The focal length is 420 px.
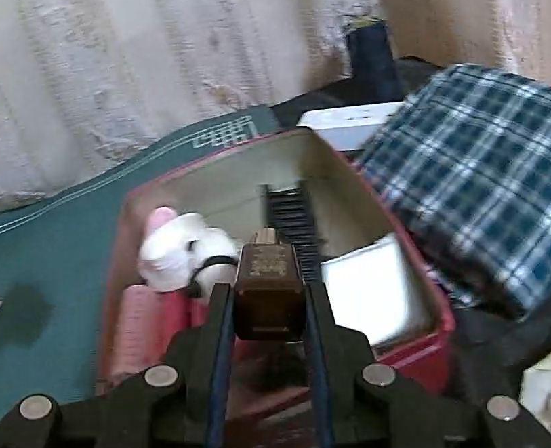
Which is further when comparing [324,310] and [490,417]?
[324,310]

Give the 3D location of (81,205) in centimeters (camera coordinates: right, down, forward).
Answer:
(-24.5, -2.0, 48.7)

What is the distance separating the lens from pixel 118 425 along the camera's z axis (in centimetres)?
6.5

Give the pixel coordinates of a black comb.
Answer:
(292, 215)

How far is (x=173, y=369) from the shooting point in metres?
0.080

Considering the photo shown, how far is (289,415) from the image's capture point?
165 millimetres

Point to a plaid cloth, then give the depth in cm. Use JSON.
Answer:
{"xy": [499, 188], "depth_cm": 22.8}

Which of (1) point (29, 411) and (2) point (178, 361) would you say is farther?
(2) point (178, 361)

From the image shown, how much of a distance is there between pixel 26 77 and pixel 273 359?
1.362 ft

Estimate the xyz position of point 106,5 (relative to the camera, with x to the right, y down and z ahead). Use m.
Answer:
(-0.201, -0.256, 0.416)

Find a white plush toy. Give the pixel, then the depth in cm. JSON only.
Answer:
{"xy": [180, 245], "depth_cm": 26.3}

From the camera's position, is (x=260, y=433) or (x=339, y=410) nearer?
(x=339, y=410)

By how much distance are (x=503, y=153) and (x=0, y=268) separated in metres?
0.540

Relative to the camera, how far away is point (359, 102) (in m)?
0.471

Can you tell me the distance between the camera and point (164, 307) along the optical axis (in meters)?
0.246

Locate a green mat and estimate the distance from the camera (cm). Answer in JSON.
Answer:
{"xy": [17, 337], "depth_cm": 33.2}

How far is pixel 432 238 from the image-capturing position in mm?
252

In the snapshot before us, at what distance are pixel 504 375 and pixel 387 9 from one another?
492 millimetres

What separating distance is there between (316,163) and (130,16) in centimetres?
29.5

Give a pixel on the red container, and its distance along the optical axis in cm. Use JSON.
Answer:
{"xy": [438, 323], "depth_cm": 17.3}

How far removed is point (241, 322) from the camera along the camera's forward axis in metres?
0.114

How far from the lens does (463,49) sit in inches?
17.45

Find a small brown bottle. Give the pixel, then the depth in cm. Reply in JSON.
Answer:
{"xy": [266, 289], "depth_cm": 11.2}
